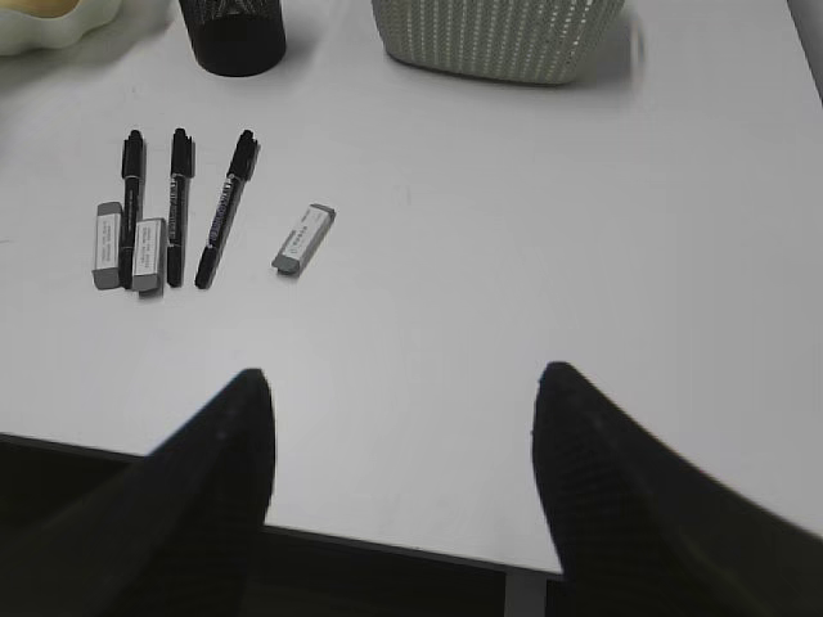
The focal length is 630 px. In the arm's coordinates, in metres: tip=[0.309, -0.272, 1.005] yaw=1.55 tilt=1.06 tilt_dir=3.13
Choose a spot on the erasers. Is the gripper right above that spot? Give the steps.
Erasers: at (305, 239)
Where the gripper would land: (412, 611)
Gap right in the image: about -0.063 m
Gap up in the image: about 0.213 m
Image right, in the arm's axes = (cos(yaw), sin(yaw)) = (cos(1.55), sin(1.55)) = (0.021, 1.000)
Image up, in the arm's axes = (-sin(yaw), cos(yaw)) = (-1.000, 0.021)
Move = gap right * image right + gap up * image up = -0.063 * (0.021, 1.000) + 0.213 * (-1.000, 0.021) = (-0.214, -0.059) m
New position = tip + move = (0.309, -0.272) + (-0.214, -0.059) = (0.095, -0.331) m
Length of the move = sqrt((-0.214)^2 + (-0.059)^2) = 0.222 m
Lined up (within 0.02 m)? 0.222 >= 0.02, so no
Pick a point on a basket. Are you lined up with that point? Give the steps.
Basket: at (502, 31)
Where the gripper would land: (412, 611)
Gap right in the image: about 0.075 m
Gap up in the image: about 0.376 m
Image right, in the arm's axes = (cos(yaw), sin(yaw)) = (cos(1.55), sin(1.55)) = (0.021, 1.000)
Image up, in the arm's axes = (-sin(yaw), cos(yaw)) = (-1.000, 0.021)
Move = gap right * image right + gap up * image up = 0.075 * (0.021, 1.000) + 0.376 * (-1.000, 0.021) = (-0.374, 0.083) m
New position = tip + move = (0.309, -0.272) + (-0.374, 0.083) = (-0.065, -0.189) m
Length of the move = sqrt((-0.374)^2 + 0.083^2) = 0.383 m
Lined up (within 0.02 m)? 0.383 >= 0.02, so no
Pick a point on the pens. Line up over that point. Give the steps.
Pens: at (175, 207)
Where the gripper would land: (412, 611)
Gap right in the image: about -0.152 m
Gap up in the image: about 0.243 m
Image right, in the arm's axes = (cos(yaw), sin(yaw)) = (cos(1.55), sin(1.55)) = (0.021, 1.000)
Image up, in the arm's axes = (-sin(yaw), cos(yaw)) = (-1.000, 0.021)
Move = gap right * image right + gap up * image up = -0.152 * (0.021, 1.000) + 0.243 * (-1.000, 0.021) = (-0.246, -0.147) m
New position = tip + move = (0.309, -0.272) + (-0.246, -0.147) = (0.063, -0.419) m
Length of the move = sqrt((-0.246)^2 + (-0.147)^2) = 0.287 m
Lined up already (within 0.02 m)? 0.287 >= 0.02, so no
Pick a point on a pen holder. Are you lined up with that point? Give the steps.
Pen holder: at (234, 31)
Where the gripper would land: (412, 611)
Gap right in the image: about -0.126 m
Gap up in the image: about 0.392 m
Image right, in the arm's axes = (cos(yaw), sin(yaw)) = (cos(1.55), sin(1.55)) = (0.021, 1.000)
Image up, in the arm's axes = (-sin(yaw), cos(yaw)) = (-1.000, 0.021)
Move = gap right * image right + gap up * image up = -0.126 * (0.021, 1.000) + 0.392 * (-1.000, 0.021) = (-0.395, -0.118) m
New position = tip + move = (0.309, -0.272) + (-0.395, -0.118) = (-0.086, -0.390) m
Length of the move = sqrt((-0.395)^2 + (-0.118)^2) = 0.412 m
Lined up (within 0.02 m)? 0.412 >= 0.02, so no
